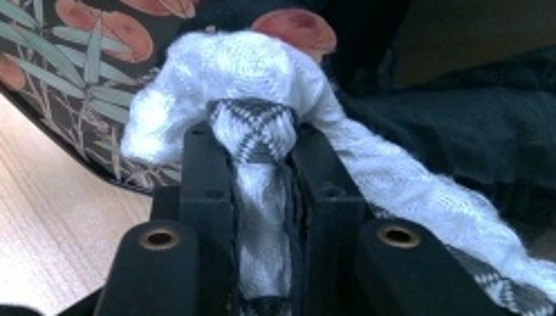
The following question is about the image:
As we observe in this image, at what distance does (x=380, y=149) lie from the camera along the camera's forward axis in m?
0.098

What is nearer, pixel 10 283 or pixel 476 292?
pixel 476 292

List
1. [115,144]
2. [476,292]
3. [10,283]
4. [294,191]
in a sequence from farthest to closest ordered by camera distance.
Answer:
1. [10,283]
2. [115,144]
3. [294,191]
4. [476,292]

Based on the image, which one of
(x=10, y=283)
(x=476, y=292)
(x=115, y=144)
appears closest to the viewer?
(x=476, y=292)

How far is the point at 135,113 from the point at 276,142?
2.8 cm

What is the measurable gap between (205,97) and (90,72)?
0.105 feet

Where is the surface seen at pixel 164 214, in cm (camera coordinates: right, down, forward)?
(-2.0, 1.0, 8.3)

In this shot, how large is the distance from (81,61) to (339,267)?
0.219 ft

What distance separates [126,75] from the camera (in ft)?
0.277

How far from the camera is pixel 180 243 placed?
66mm

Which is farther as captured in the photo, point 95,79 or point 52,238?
point 52,238

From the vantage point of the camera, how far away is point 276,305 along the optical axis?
8.4cm

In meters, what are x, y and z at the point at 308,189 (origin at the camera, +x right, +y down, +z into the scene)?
(0.004, 0.005, 0.079)

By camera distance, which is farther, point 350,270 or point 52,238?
point 52,238

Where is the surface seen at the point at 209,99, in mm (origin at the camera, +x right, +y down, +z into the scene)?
(-13, -11, 88)

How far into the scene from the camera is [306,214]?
0.265 ft

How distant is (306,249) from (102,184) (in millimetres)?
95

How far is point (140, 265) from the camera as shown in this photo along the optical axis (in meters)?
0.062

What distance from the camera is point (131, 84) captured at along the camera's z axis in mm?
85

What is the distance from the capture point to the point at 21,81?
106mm

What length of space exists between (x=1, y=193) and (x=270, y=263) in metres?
0.107

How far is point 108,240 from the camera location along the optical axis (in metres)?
0.146
